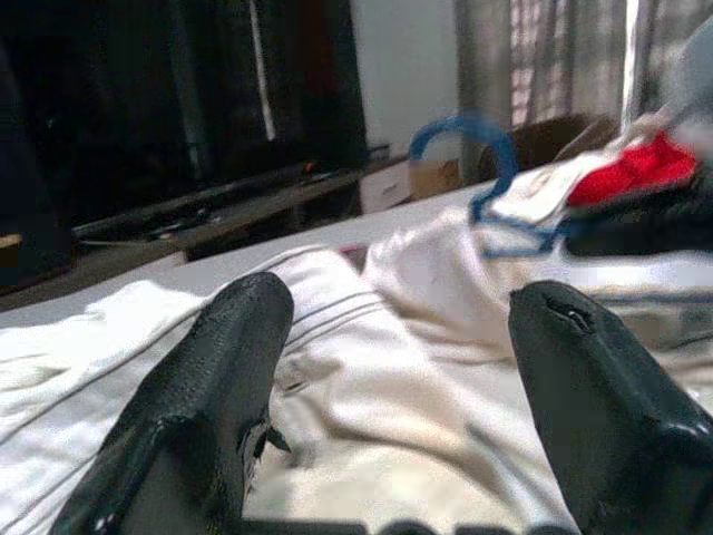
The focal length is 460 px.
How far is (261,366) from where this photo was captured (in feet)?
0.263

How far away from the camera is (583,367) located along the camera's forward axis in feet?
0.232

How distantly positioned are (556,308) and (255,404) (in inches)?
2.19

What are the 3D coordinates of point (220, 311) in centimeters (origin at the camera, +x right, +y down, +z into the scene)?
(-2.3, 0.9, 7.8)

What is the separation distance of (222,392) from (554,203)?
0.592 metres

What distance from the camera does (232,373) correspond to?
0.066 metres

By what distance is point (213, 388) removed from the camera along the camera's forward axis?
63 mm

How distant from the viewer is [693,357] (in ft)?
0.808

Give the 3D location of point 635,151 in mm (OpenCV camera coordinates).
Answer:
(359, -141, 575)

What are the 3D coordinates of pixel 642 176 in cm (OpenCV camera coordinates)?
(33.7, -9.9, 52.7)

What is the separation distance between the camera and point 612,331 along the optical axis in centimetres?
7.1

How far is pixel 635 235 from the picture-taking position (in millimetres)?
224

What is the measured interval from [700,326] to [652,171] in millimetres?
337

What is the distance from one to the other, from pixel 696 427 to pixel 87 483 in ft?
0.258

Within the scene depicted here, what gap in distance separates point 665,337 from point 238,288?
274 mm

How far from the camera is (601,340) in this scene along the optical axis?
0.070m

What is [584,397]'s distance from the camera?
0.070 meters
